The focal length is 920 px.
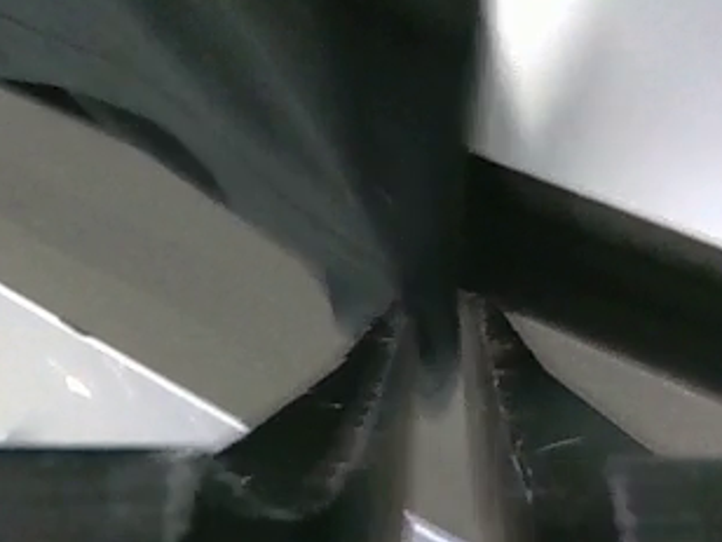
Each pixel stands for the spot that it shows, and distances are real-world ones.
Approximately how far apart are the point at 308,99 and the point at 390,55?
0.070ft

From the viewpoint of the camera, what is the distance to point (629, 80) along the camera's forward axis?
0.452ft

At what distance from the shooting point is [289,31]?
0.17 meters

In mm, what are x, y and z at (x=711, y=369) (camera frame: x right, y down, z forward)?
(65, 18, 167)

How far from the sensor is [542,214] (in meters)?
0.17

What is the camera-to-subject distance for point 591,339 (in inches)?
6.85

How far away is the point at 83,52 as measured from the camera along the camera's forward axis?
220 mm

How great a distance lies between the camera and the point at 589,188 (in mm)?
158

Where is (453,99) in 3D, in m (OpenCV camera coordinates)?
(0.016, -0.031, 0.161)

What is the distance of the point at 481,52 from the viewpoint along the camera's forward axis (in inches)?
5.96

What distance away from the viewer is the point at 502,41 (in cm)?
14.7

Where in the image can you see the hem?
(392, 247)
